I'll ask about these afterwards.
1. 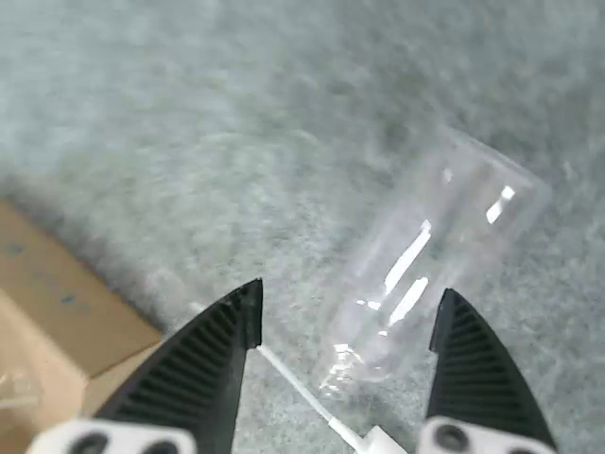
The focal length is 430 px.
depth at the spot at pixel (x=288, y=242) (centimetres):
20.7
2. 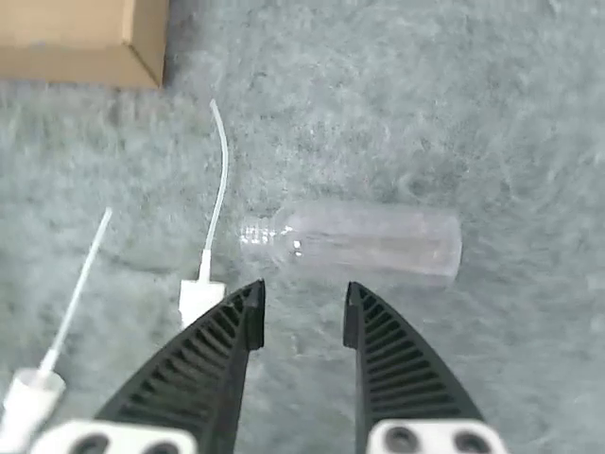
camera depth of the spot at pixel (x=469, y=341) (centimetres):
25.0
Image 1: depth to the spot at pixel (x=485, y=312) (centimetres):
17.4
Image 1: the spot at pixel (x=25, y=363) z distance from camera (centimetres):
29.9
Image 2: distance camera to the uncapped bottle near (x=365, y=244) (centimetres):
25.6
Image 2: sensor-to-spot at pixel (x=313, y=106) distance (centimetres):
26.9
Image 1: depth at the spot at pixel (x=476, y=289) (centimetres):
17.5
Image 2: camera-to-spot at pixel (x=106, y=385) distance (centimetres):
23.3
